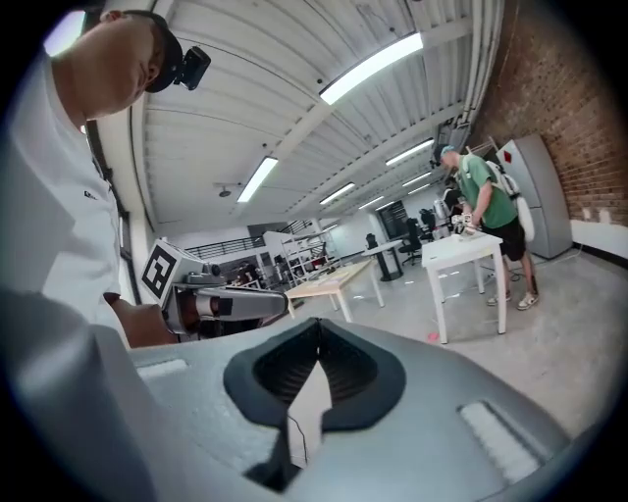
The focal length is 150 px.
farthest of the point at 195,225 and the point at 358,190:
The point at 358,190.
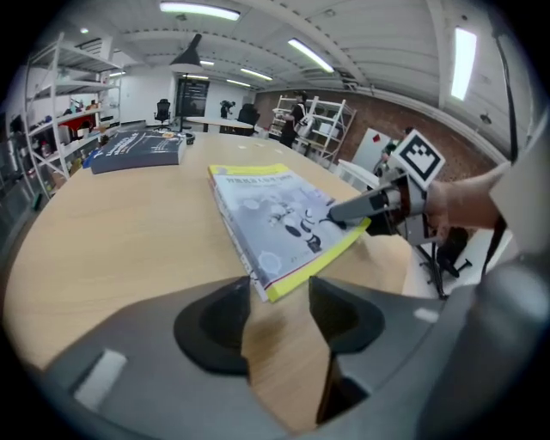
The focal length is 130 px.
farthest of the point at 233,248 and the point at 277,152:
The point at 277,152.
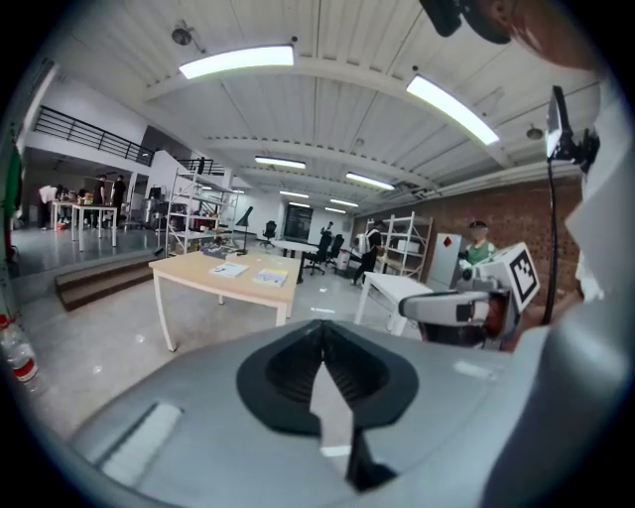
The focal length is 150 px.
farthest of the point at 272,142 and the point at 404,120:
The point at 272,142.
